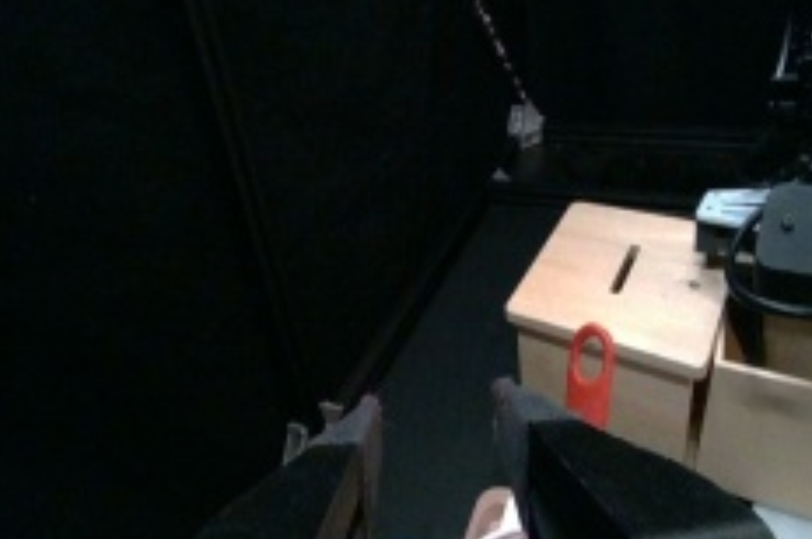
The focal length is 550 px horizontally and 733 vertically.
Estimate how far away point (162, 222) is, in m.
0.346
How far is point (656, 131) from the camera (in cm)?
78.1
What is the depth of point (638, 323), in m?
0.376
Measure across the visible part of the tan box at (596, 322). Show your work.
Physical span ≈ 13.7 cm
Edge pixels: (508, 304), (711, 346)
Span in pixels = sqrt((711 - 508)^2 + (346 - 304)^2) = 207 px
